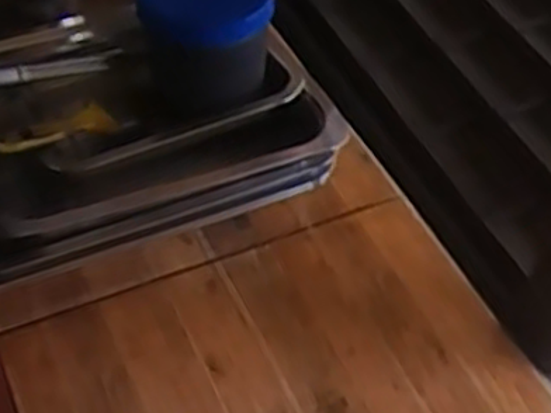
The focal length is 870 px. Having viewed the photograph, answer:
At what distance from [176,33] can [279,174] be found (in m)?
0.149

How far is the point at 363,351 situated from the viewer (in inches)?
29.41

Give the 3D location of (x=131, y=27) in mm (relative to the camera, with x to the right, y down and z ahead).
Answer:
(-140, -174, 834)

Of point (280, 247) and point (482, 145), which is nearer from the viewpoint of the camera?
point (280, 247)

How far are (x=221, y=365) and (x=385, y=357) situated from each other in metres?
0.142

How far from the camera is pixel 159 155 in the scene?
0.779 m

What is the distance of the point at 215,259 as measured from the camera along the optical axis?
2.557 ft

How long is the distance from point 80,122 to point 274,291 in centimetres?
22.5

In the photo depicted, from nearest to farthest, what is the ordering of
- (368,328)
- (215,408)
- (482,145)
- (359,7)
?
(215,408) → (368,328) → (482,145) → (359,7)

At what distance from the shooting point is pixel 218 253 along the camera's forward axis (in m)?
0.782

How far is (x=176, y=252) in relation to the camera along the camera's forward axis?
76.9cm

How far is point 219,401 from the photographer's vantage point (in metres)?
0.686

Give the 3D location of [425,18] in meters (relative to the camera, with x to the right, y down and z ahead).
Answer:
(0.200, -0.250, 1.159)

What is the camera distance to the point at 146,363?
2.284 ft

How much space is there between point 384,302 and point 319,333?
0.204ft

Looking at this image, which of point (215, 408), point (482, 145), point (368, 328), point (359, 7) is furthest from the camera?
point (359, 7)

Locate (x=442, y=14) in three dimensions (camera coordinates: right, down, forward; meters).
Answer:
(0.221, -0.255, 1.154)

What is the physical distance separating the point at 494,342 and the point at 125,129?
366mm

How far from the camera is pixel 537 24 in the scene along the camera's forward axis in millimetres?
1162

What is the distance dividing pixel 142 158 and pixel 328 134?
167 millimetres

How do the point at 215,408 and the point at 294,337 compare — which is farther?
the point at 294,337

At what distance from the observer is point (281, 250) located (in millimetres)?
787

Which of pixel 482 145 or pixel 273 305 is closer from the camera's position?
pixel 273 305
